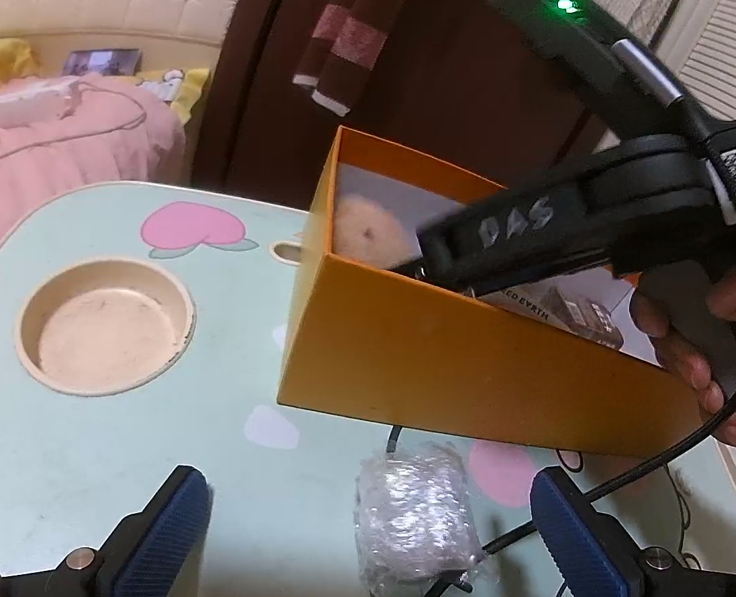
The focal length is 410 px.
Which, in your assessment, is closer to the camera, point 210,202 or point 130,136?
point 210,202

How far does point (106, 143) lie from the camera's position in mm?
400

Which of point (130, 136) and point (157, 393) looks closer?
point (157, 393)

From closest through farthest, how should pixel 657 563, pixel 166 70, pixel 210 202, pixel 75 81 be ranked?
pixel 657 563, pixel 210 202, pixel 75 81, pixel 166 70

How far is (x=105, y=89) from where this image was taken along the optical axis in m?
0.496

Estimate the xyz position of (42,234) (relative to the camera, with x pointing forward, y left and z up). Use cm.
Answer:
(16.6, 16.9, 4.0)

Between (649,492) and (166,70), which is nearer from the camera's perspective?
(649,492)

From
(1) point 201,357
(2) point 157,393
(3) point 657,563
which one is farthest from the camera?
(1) point 201,357

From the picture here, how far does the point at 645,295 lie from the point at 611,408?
0.207 feet

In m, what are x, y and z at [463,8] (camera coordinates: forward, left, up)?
(0.621, -0.173, 0.551)

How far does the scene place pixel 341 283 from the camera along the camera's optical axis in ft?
0.370

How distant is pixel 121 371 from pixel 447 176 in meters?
0.183

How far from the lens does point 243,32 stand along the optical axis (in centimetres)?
60.3

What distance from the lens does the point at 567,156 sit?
2.776 feet

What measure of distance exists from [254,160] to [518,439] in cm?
76.6

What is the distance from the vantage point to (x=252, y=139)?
2.475 feet

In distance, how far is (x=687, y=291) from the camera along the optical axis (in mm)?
105

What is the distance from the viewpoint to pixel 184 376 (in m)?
0.140

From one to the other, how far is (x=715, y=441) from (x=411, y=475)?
0.346m

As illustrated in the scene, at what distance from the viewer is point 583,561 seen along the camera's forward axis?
0.068m

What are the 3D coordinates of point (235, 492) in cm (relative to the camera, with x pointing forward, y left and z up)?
(11.3, 4.1, -5.9)

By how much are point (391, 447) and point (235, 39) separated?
741mm

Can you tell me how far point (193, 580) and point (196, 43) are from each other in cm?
80.0
